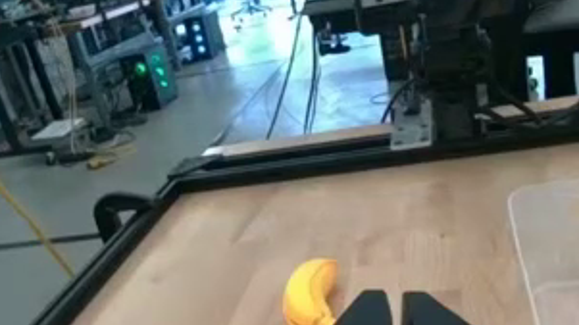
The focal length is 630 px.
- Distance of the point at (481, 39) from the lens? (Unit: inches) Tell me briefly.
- Roughly 26.8 in.
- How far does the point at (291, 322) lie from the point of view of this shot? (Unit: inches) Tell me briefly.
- 18.1 in, roughly.
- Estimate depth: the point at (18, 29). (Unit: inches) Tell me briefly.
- Looks like 161.9 in.
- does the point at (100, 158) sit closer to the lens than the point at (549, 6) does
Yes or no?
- no
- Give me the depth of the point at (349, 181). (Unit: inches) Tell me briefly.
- The point at (349, 181) sits about 29.2 in away.
